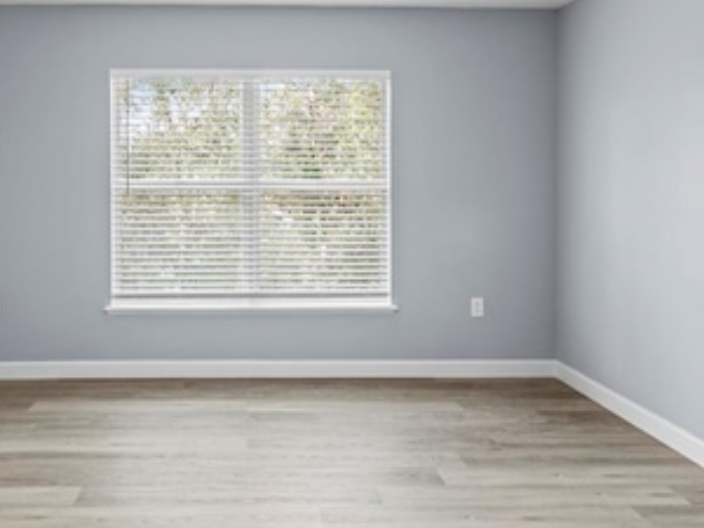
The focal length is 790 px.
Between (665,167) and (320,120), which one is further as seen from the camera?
(320,120)

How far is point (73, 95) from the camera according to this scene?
4.74 meters

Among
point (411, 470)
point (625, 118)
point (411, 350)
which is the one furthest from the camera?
point (411, 350)

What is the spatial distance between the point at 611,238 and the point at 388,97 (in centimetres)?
157

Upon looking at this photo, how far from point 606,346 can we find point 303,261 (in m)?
1.83

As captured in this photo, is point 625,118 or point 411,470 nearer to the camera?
point 411,470

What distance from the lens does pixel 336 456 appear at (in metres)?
3.62

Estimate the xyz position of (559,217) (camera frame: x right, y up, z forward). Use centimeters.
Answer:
(130, 32, 524)

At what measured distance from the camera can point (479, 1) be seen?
486 centimetres

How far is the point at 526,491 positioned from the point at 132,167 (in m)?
3.00

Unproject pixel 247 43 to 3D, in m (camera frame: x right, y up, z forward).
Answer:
(-0.66, 1.40, 4.87)

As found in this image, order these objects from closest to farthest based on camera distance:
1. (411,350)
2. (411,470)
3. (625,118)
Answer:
(411,470)
(625,118)
(411,350)

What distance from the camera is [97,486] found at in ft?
10.4

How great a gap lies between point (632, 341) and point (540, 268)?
101 cm

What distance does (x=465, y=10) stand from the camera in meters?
5.07

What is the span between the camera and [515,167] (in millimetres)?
5229

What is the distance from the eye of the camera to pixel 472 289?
524cm

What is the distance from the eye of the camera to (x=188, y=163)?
4.93 meters

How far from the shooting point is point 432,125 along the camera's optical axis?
5.11 metres

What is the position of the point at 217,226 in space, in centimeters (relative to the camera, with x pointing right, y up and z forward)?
(-87, 25, 500)

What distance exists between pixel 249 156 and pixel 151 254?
89 cm

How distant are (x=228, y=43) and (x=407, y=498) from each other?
300 cm

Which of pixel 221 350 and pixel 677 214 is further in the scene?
pixel 221 350
